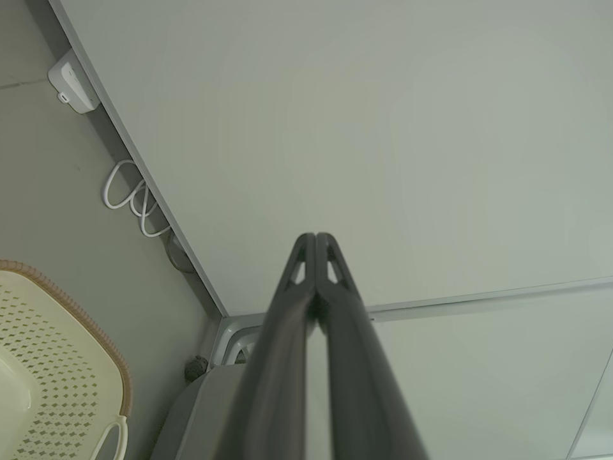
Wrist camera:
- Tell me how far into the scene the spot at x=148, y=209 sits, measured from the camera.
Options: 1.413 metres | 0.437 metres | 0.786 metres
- 0.786 metres
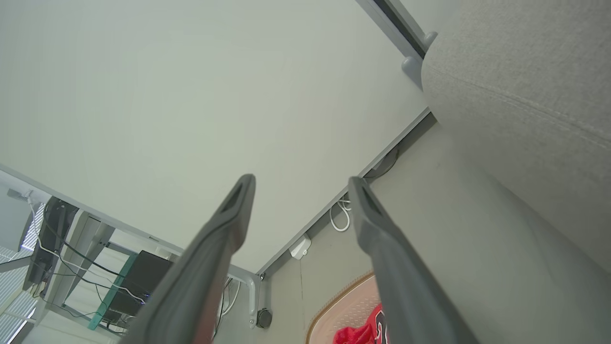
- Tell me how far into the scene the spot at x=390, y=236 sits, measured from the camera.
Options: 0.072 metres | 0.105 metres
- 0.072 metres
